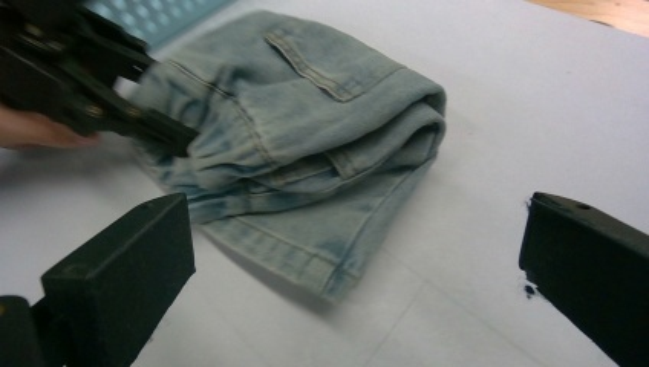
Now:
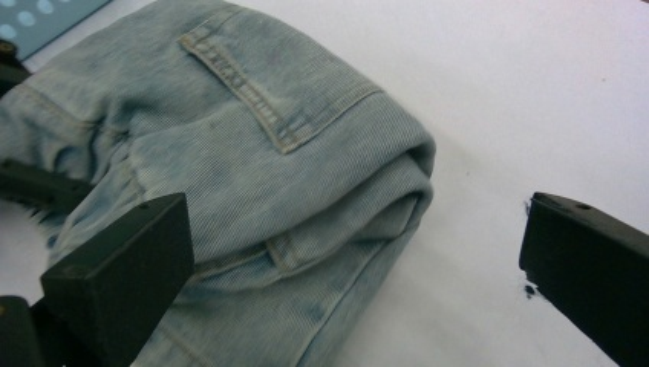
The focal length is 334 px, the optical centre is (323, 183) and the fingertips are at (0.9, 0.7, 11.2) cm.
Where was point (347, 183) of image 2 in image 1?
[390, 112]
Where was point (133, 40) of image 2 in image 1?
[236, 35]
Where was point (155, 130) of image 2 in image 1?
[253, 88]
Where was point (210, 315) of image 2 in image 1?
[288, 215]
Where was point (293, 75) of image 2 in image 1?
[344, 59]
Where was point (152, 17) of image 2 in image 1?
[246, 22]
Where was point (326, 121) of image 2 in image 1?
[371, 83]
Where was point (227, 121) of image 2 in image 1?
[302, 85]
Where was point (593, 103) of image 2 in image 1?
[562, 87]
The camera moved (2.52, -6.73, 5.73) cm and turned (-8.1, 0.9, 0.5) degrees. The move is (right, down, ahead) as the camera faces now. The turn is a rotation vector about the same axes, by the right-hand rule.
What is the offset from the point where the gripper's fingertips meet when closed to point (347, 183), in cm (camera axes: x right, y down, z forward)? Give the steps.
Match in image 1: (390, 112)
Lens distortion: small
With the camera's turn undone = (390, 112) rotated by (8.1, -0.9, -0.5) degrees = (386, 60)
Parallax in y = 60 − 183 = -123 px
Pixels from centre = 60 − 183 = -123 px
Depth = (focal length × move down − pixels from centre × move ahead) ÷ parallax = (334 × (-6.73) − (-123) × 5.73) ÷ (-123) = (-2247.82 − (-704.79)) ÷ (-123) = -1543.03 ÷ (-123) = 12.5 cm
Right of the camera = (x − centre x) × depth ÷ focal length = (347 − 323) × 12.5 ÷ 334 = 0.9 cm
Down from the camera = (y − centre y) × depth ÷ focal length = (183 − 183) × 12.5 ÷ 334 = 0.0 cm
Offset = (right, down, depth) − fingertips = (0.9, 0.0, 12.5) − (0.9, 0.7, 11.2) = (0.0, -0.7, 1.3) cm
Between the fingers? maybe
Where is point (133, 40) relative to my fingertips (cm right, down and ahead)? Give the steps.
Match in image 1: (236, 35)
Lens distortion: small
With the camera's turn undone = (236, 35) rotated by (8.1, -0.9, -0.5) degrees = (222, -26)
Parallax in x = 222 − 133 = 89 px
Pixels from centre = 222 − 323 = -101 px
Depth = (focal length × move right − pixels from centre × move ahead) ÷ parallax = (334 × 2.52 − (-101) × 5.73) ÷ 89 = (841.68 − (-578.73)) ÷ 89 = 1420.41 ÷ 89 = 16.0 cm
Right of the camera = (x − centre x) × depth ÷ focal length = (133 − 323) × 16.0 ÷ 334 = -9.1 cm
Down from the camera = (y − centre y) × depth ÷ focal length = (40 − 183) × 16.0 ÷ 334 = -6.9 cm
Offset = (right, down, depth) − fingertips = (-9.1, -6.9, 16.0) − (0.9, 0.7, 11.2) = (-10.0, -7.6, 4.8) cm
Between the fingers? no
